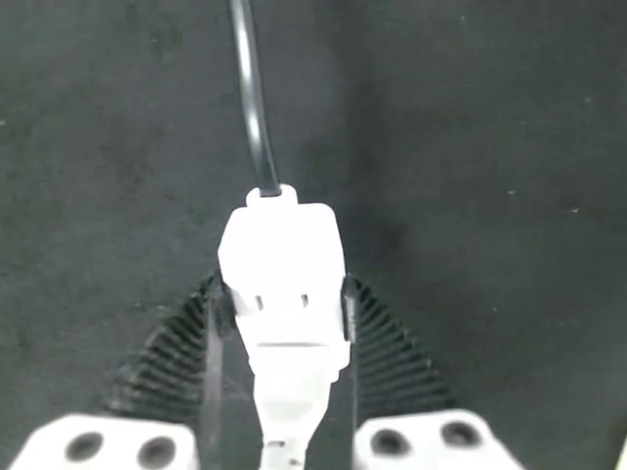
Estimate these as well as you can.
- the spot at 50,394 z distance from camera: 168mm
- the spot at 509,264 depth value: 175mm
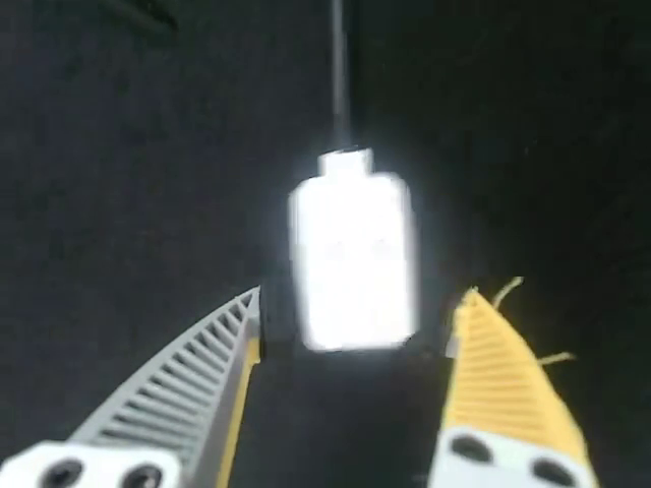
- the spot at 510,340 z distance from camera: 103mm
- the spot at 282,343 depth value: 163mm
